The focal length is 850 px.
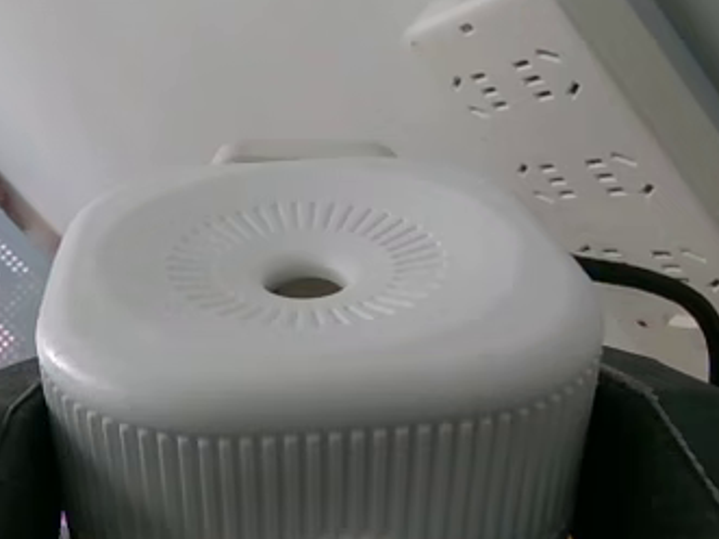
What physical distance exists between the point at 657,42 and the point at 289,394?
0.207 m

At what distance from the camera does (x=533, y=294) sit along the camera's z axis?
8.4cm

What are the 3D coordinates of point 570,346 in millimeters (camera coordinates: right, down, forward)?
(18, 7, 79)

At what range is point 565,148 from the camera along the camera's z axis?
278 millimetres

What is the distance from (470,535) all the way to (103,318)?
0.129 feet

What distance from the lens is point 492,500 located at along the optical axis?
0.079 meters

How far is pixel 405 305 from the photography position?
8.3 centimetres

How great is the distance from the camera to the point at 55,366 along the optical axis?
7.4 centimetres

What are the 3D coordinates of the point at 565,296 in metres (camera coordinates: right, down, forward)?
(0.019, 0.003, 0.084)

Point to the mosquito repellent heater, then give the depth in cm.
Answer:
[322, 418], 7.1 cm

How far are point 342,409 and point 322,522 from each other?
1.2 centimetres

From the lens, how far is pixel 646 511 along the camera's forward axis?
0.081 m

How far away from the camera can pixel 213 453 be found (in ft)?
0.235

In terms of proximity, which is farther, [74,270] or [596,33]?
[596,33]

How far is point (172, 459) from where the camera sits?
72mm

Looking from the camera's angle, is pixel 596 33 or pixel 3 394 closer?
pixel 3 394
